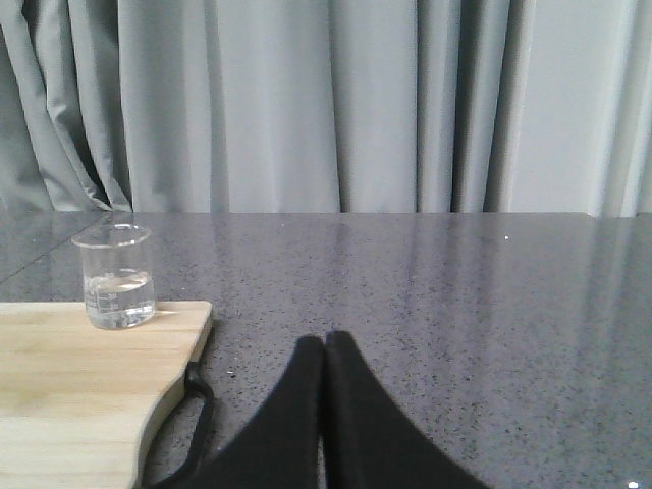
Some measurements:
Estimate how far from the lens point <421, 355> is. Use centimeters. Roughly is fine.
approx. 34 centimeters
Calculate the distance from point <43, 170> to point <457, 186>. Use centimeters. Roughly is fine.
approx. 59 centimeters
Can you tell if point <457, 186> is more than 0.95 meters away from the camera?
no
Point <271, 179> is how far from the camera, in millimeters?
approx. 709 millimeters
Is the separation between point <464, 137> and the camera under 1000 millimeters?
yes
